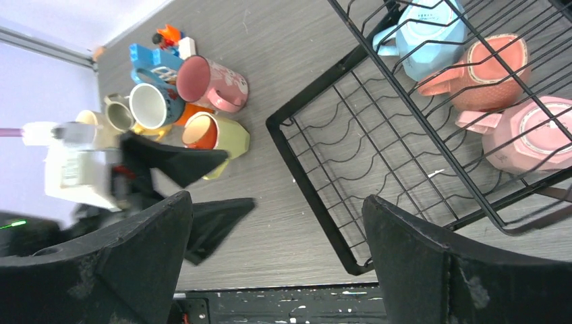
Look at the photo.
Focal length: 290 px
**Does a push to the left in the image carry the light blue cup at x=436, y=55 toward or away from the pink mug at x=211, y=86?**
toward

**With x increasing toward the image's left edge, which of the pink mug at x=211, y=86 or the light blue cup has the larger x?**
the pink mug

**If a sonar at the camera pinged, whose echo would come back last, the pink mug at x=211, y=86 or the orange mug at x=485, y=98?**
the pink mug

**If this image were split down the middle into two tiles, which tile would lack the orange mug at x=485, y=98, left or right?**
left

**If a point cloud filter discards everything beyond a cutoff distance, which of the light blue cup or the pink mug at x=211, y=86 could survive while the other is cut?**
the light blue cup

